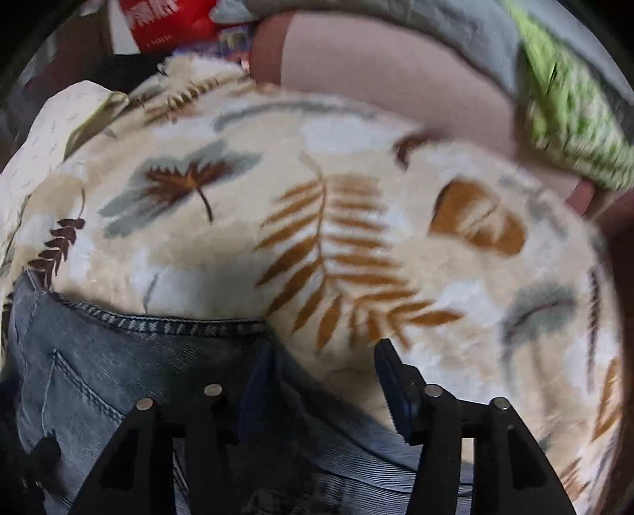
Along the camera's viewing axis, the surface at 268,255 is 16.1cm out.
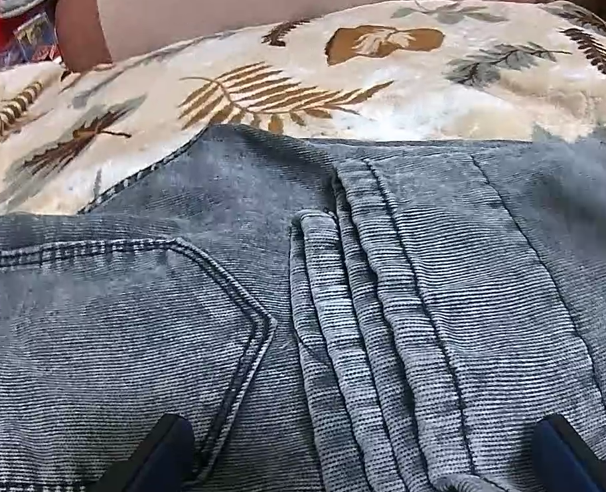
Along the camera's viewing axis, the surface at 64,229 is 16.2cm out.
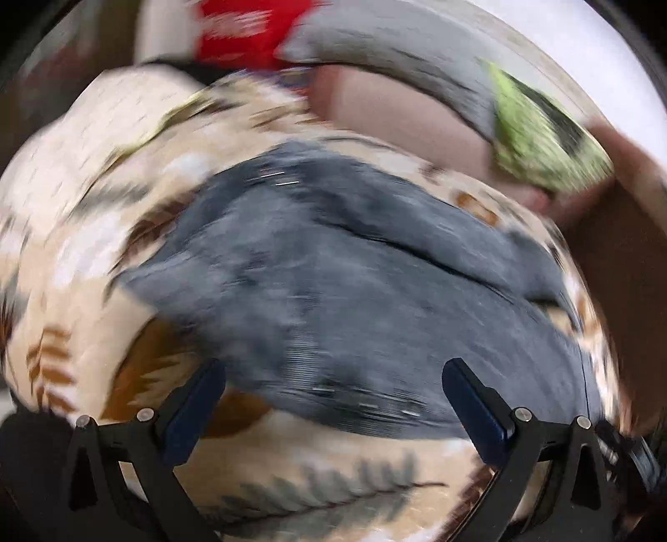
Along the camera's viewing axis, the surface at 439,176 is 47.9cm out.
